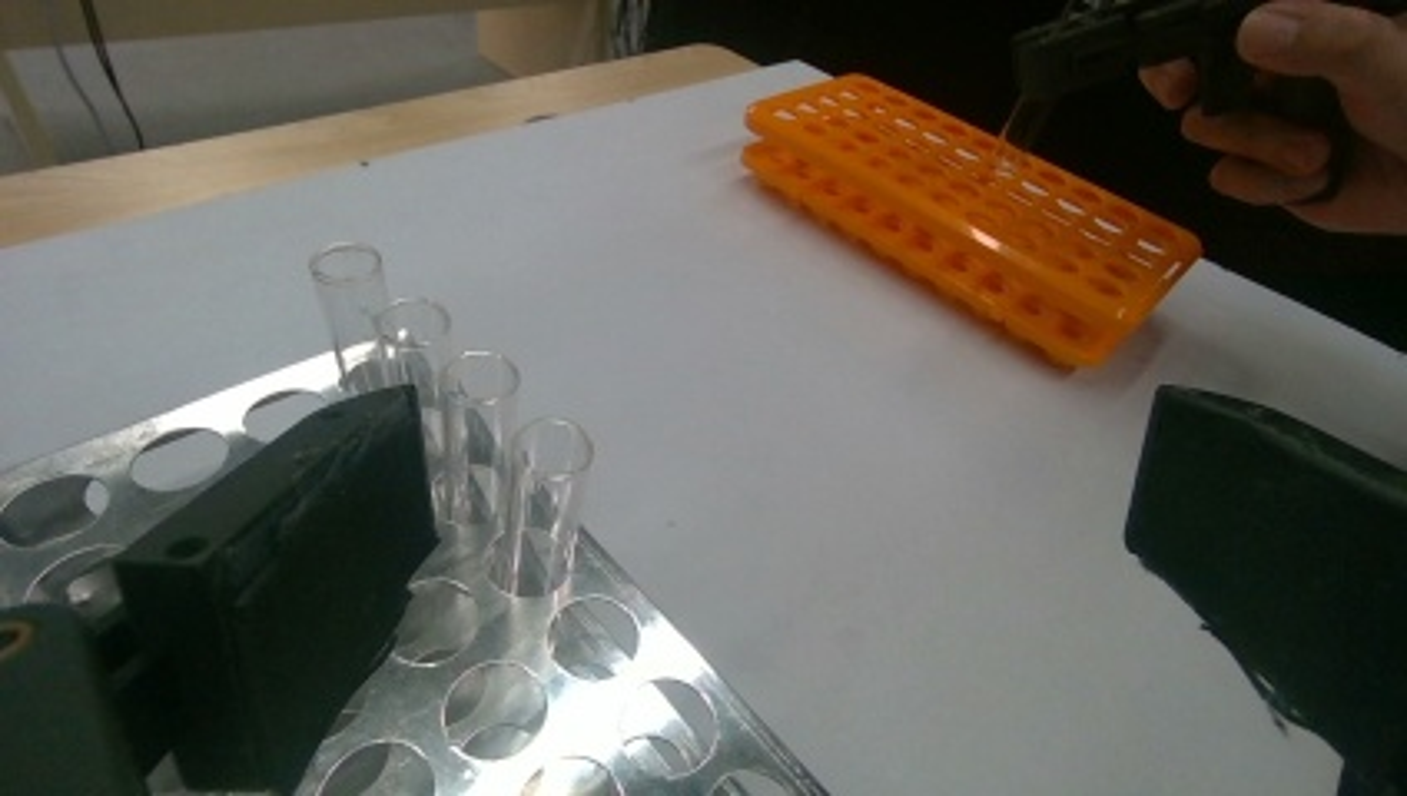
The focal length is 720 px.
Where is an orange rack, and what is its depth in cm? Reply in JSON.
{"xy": [1027, 243], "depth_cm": 36.1}
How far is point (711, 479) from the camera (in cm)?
27.7
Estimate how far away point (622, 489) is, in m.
0.266
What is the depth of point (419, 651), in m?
0.139
